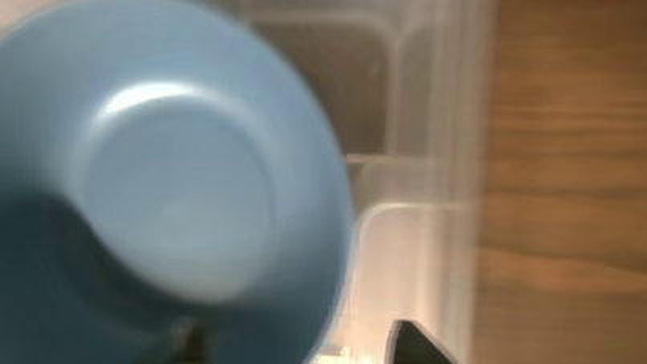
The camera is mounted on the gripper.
nearer the camera? the point at [565, 260] or the point at [44, 44]

The point at [44, 44]

Quick check: how far is the point at [543, 178] from the point at [565, 260]?

About 0.041 metres

Which is the far one, the point at [24, 82] or the point at [546, 153]?

The point at [546, 153]

So how far away from us is the point at [628, 88] in this picture?

About 0.247 metres

i need the depth for the point at [543, 178]

About 0.254 metres

Along the viewing direction, how far away is the point at [572, 50]?

About 0.248 metres

